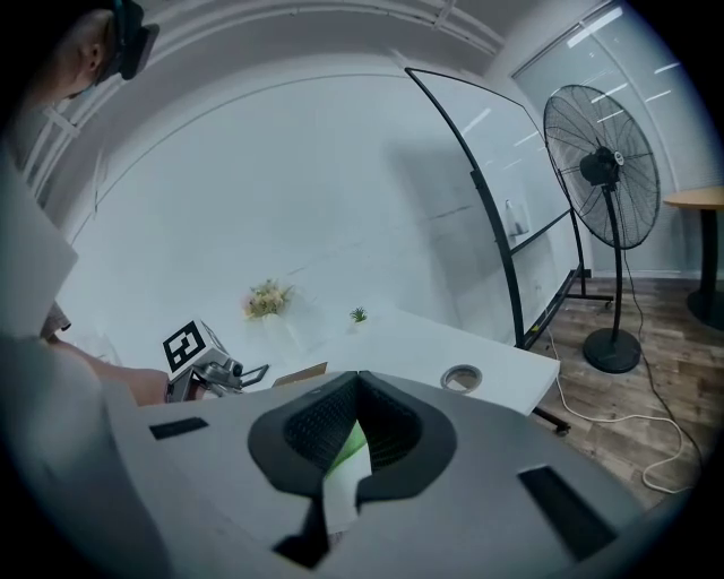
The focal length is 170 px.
Q: Depth reading at the spot at (217, 361)?
A: 16.2cm
Q: Range to the spot at (463, 239)?
A: 82.5cm
Q: how far apart the spot at (463, 239) and the spot at (291, 300)
A: 89.9cm
Q: How much distance separates the camera from the spot at (464, 282)?
A: 82.8cm
Q: Guess how far the spot at (284, 283) is from the lens.
A: 63.6cm
Q: What distance is the spot at (369, 252) from the camera at?
A: 71.0cm
Q: From this vantage point, how far off is the spot at (291, 300)?
A: 64.1cm
Q: I'd like the distance from the camera to the spot at (243, 248).
A: 59.5cm
